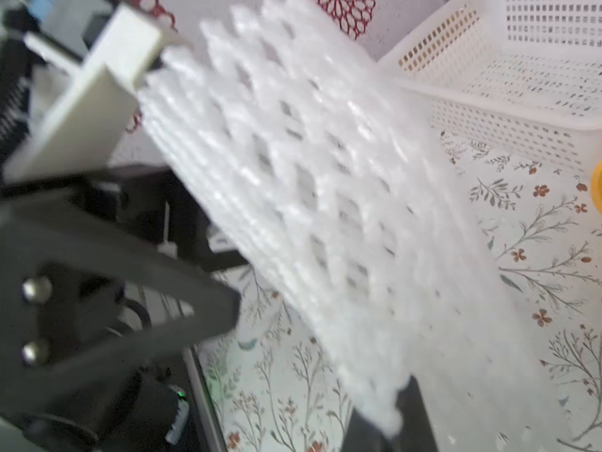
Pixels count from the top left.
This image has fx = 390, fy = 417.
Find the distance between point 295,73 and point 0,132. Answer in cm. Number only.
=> 13.7
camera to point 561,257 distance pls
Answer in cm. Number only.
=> 31.4
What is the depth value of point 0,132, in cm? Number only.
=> 17.6
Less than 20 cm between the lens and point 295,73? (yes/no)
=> Yes
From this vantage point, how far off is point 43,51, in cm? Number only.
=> 17.2
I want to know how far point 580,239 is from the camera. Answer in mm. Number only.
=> 313
